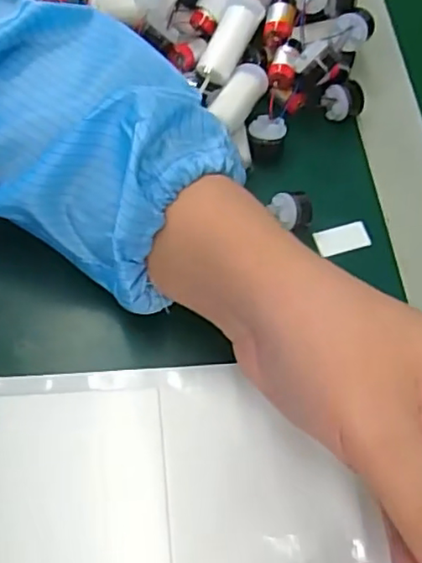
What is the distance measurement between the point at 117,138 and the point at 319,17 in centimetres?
20.1

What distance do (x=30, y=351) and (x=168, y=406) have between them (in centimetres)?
7.9

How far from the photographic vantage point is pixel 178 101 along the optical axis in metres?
0.252

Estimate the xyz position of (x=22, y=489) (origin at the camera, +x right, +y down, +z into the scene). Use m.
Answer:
(-0.096, 0.106, 0.302)

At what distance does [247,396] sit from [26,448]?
4.62 inches

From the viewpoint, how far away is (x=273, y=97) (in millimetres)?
373

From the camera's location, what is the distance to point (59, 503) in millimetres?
302

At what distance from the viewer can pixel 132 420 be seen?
0.313 m

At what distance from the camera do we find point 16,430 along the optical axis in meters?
0.307

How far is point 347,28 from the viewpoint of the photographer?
371 mm

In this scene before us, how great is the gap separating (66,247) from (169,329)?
0.245ft

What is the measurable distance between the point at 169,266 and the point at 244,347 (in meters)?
0.047

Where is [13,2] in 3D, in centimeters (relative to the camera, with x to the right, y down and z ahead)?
(-10.0, -14.2, 30.1)

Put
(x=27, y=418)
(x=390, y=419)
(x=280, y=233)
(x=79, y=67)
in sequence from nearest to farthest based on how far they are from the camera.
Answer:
(x=390, y=419)
(x=280, y=233)
(x=79, y=67)
(x=27, y=418)

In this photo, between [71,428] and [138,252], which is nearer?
[138,252]

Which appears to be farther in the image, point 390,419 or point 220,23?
point 220,23

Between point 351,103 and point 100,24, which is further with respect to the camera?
point 351,103

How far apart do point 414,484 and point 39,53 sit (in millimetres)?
237

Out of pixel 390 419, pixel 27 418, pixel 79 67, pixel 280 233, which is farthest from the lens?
pixel 27 418

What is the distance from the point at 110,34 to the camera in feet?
0.958

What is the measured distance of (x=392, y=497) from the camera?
0.212 metres

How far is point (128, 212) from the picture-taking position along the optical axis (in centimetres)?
24.1

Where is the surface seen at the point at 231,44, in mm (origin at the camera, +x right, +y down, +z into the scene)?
(11, -137, 356)
